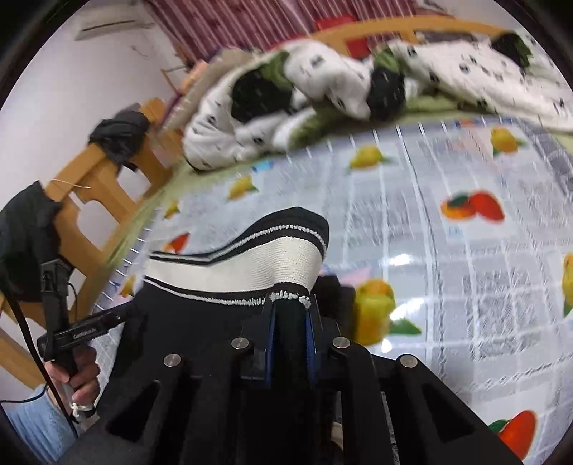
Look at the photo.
### Looking at this photo, what's the depth of the surface at x=433, y=115 (cm)?
about 32.5 centimetres

### Please give distance of the surface at x=209, y=157 from the surface at x=471, y=206. Use cm.
about 59.7 centimetres

### What distance is the surface at x=383, y=100 from the camera at (cm)?
about 31.9 centimetres

### Is the surface at x=209, y=157 more remote from the camera than the surface at x=471, y=206? (Y/N)
Y

### Is the surface at x=463, y=313 less than 8 centimetres out from the lens? (Y/N)
N

### When you look at this picture and think about how far things are from the camera, which would you say is nearer, the surface at x=411, y=333 or the surface at x=372, y=90?
the surface at x=411, y=333

### How far is the surface at x=463, y=313 away from the surface at x=372, y=90 (cm)?
about 37.5 centimetres

